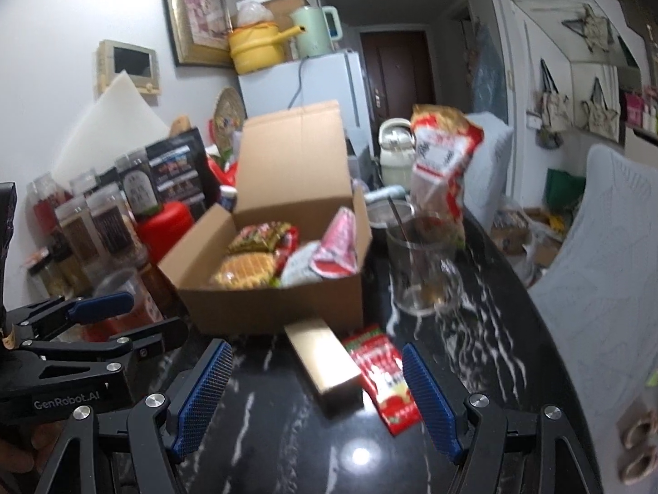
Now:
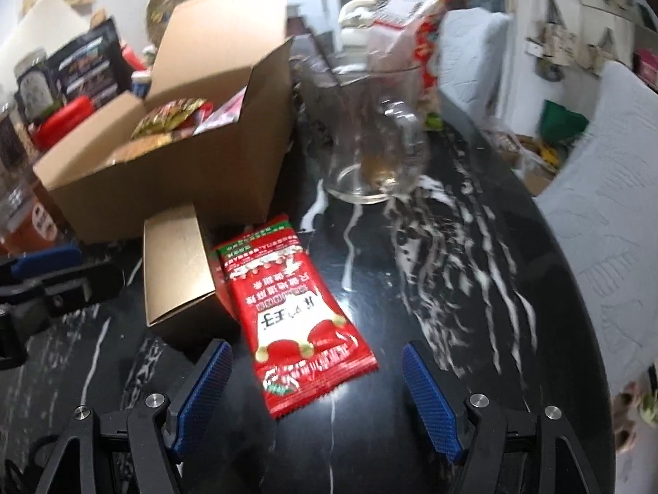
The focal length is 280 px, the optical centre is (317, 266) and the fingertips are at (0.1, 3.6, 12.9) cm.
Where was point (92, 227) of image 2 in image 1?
[216, 323]
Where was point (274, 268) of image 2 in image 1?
[380, 358]
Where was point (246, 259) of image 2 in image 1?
[361, 354]
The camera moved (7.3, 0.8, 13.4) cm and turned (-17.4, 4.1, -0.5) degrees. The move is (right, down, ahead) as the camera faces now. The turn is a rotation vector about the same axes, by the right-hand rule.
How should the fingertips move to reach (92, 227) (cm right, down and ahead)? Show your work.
Same point in image 1: (216, 323)
Lens distortion: too large to triangulate
Depth by eye ≈ 21.9 cm
Right of the camera ≈ -23.5 cm
Down from the camera ≈ -4.1 cm
From the fingertips = (right, down, depth) − fingertips = (-23.5, -4.1, 21.9) − (0.1, 3.6, 12.9) = (-23.6, -7.7, 9.0) cm
Between the fingers? no
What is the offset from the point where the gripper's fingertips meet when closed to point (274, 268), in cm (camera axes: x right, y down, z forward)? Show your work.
Same point in image 1: (380, 358)
Lens distortion: too large to triangulate
Depth by eye ≈ 17.4 cm
Right of the camera = (x − centre x) × depth / focal length = (274 − 317) × 17.4 / 280 = -2.7 cm
Down from the camera = (y − centre y) × depth / focal length = (268 − 266) × 17.4 / 280 = 0.1 cm
From the fingertips = (right, down, depth) − fingertips = (-2.7, 0.1, 17.4) − (0.1, 3.6, 12.9) = (-2.8, -3.5, 4.5) cm
Between the fingers? no
